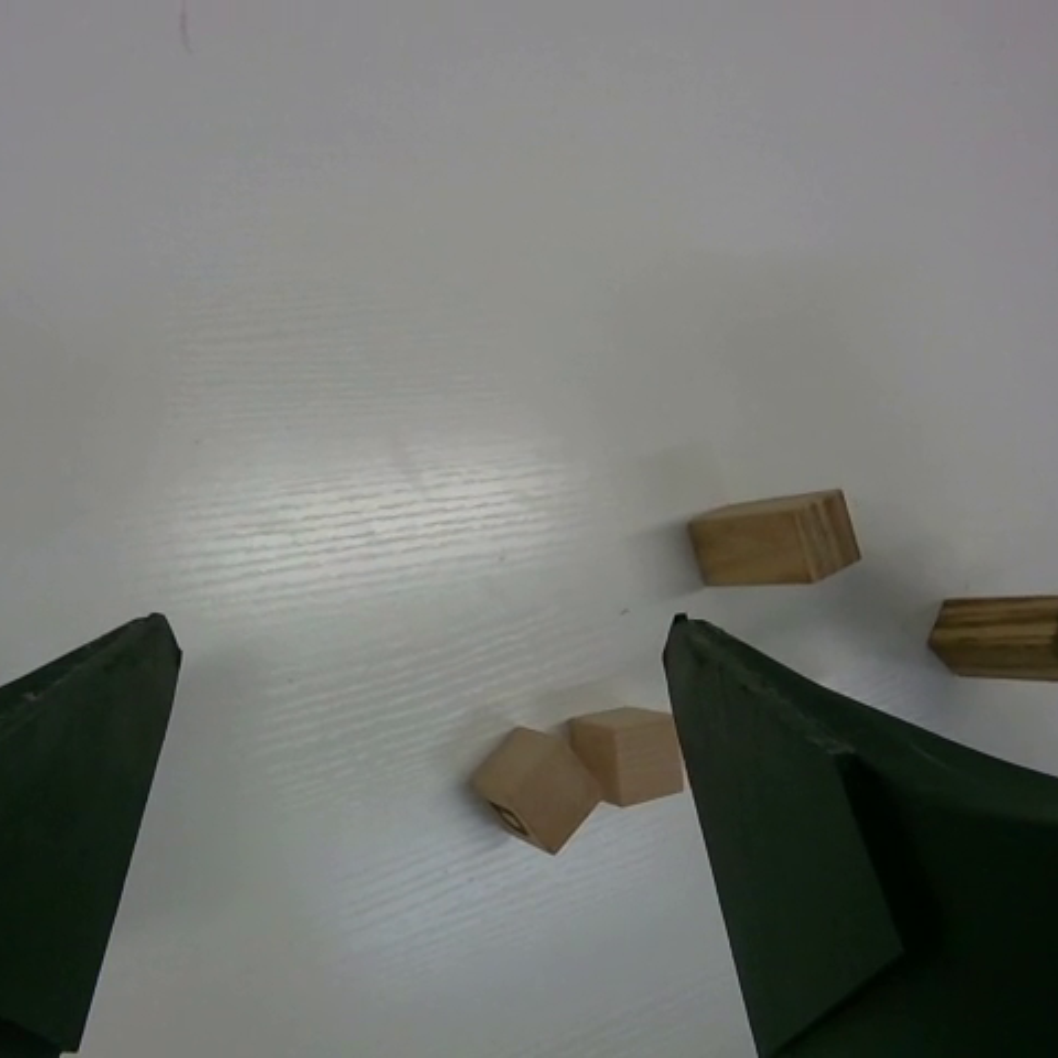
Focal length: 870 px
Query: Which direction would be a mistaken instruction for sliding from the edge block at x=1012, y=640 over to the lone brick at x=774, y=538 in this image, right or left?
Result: right
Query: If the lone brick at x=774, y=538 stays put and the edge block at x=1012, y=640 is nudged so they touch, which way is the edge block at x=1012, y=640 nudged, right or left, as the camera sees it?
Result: left
